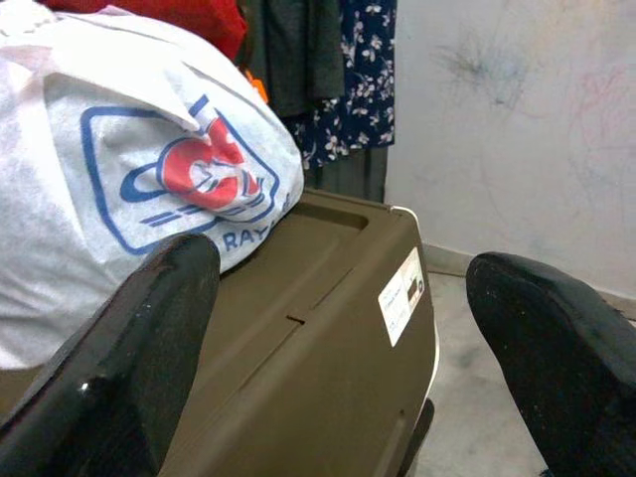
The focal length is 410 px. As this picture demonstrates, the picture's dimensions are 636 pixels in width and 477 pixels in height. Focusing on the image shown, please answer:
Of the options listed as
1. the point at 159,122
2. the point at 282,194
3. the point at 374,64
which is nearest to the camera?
the point at 159,122

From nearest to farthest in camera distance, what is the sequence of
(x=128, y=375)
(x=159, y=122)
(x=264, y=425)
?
(x=128, y=375)
(x=264, y=425)
(x=159, y=122)

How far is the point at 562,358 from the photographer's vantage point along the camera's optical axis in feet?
0.222

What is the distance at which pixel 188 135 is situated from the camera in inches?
11.04

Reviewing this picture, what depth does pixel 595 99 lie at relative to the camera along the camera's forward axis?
110.6 centimetres

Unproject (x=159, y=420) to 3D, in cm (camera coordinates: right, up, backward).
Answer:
(-2.8, -3.2, -6.9)

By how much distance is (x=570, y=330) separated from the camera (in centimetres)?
6.6

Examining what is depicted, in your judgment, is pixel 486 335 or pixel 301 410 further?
pixel 301 410

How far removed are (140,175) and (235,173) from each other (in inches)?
2.58

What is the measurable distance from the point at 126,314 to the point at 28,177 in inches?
8.45

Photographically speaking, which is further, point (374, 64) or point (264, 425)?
point (374, 64)

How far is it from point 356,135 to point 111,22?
0.862 meters

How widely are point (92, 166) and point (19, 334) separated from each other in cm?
11.4

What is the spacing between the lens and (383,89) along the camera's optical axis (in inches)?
43.56

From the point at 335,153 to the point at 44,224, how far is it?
0.849 m

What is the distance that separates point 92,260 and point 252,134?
0.174 metres

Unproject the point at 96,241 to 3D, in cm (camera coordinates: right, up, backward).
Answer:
(-13.7, -0.3, -24.6)

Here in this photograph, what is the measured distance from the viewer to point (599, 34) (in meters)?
1.048

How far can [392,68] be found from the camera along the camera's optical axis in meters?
1.105

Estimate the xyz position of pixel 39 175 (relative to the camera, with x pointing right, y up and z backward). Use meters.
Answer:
(-0.160, 0.035, -0.228)

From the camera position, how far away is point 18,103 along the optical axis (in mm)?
232

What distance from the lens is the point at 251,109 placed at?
37.0cm
